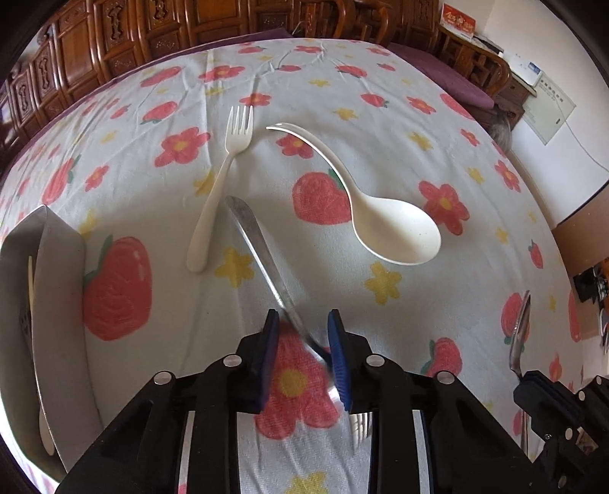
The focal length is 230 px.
Please tell me the depth of the white plastic fork located at (x=217, y=189) as seen from the camera.
(A) 9.5 centimeters
(B) 16.0 centimeters
(C) 44.8 centimeters
(D) 26.7 centimeters
-> B
Please tell me the depth of the metal fork located at (x=259, y=247) as seen from the camera.
(A) 8.4 centimeters
(B) 14.5 centimeters
-> B
Please tell me the depth of the white plastic spoon located at (x=381, y=220) as seen from the camera.
(A) 32.2 centimeters
(B) 15.7 centimeters
-> B
Please tell me the depth of the spot at pixel (x=471, y=238) as seen from the camera.
(A) 9.3 centimeters
(B) 16.3 centimeters
(C) 5.4 centimeters
(D) 3.1 centimeters
-> B
